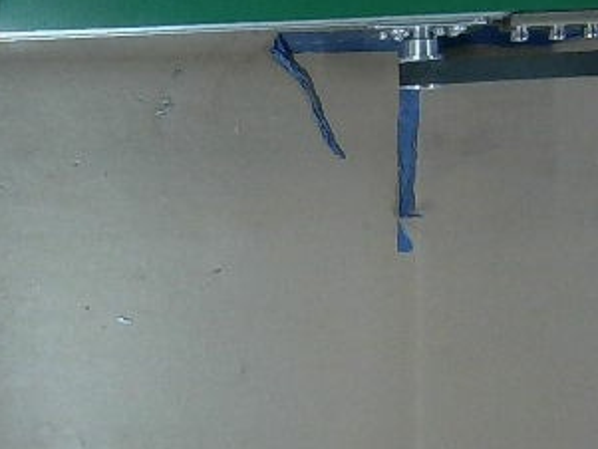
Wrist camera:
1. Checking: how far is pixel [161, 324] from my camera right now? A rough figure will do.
Around 46 centimetres
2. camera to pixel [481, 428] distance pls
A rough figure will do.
Around 46 centimetres
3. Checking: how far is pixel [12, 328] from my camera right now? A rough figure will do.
Around 46 centimetres
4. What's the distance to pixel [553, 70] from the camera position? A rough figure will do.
Around 38 centimetres
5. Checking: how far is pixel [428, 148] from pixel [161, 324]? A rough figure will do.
Around 16 centimetres
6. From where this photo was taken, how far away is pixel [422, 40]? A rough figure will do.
Around 39 centimetres
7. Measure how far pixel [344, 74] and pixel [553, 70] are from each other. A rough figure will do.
Around 10 centimetres
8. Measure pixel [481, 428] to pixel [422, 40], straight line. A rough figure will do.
Around 20 centimetres
